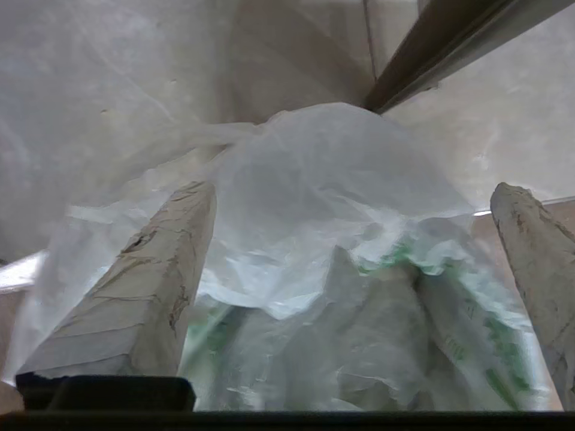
**Question:** what's the real distance pixel 271,97 to pixel 117,60
[A] 0.28 meters [B] 0.17 meters
**Answer:** [B] 0.17 meters

**Question:** For this image, determine the depth of pixel 193,106.
[A] 0.79 meters [B] 0.25 meters [C] 0.14 meters [D] 0.45 meters
**Answer:** [D] 0.45 meters

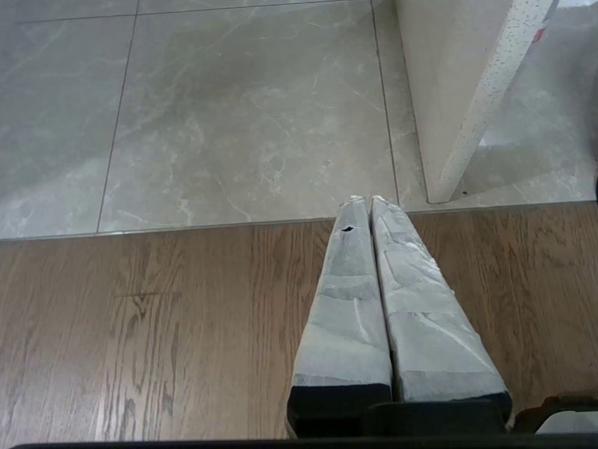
**Question:** what's the real distance pixel 532,272 to pixel 179,234
[A] 0.68 meters [B] 1.46 meters
**Answer:** [A] 0.68 meters

**Question:** For this image, determine the depth of pixel 63,282.
[A] 6.09 meters [B] 1.57 meters [C] 3.09 meters [D] 0.80 meters
**Answer:** [D] 0.80 meters

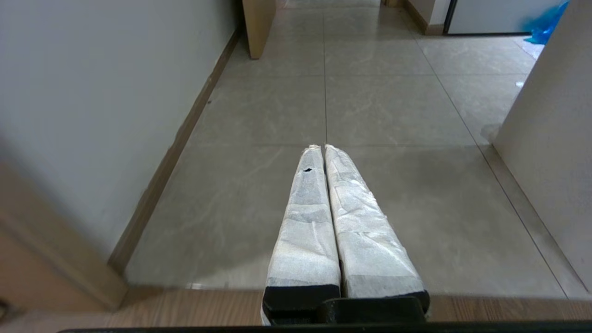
**Question:** what's the real distance pixel 446,71 to pixel 171,194
[A] 2.74 meters [B] 1.53 meters
**Answer:** [B] 1.53 meters

**Question:** For this image, determine the depth of pixel 171,194.
[A] 0.51 meters [B] 1.07 meters [C] 0.74 meters
**Answer:** [B] 1.07 meters

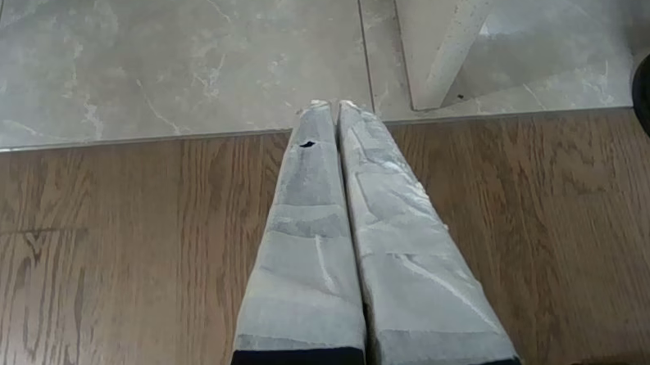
**Question:** what's the real distance pixel 455,89 to pixel 409,74
[A] 0.29 meters [B] 0.58 meters [C] 0.08 meters [D] 0.15 meters
**Answer:** [C] 0.08 meters

**Question:** For this image, determine the depth of pixel 132,178.
[A] 1.53 meters [B] 0.76 meters
**Answer:** [B] 0.76 meters

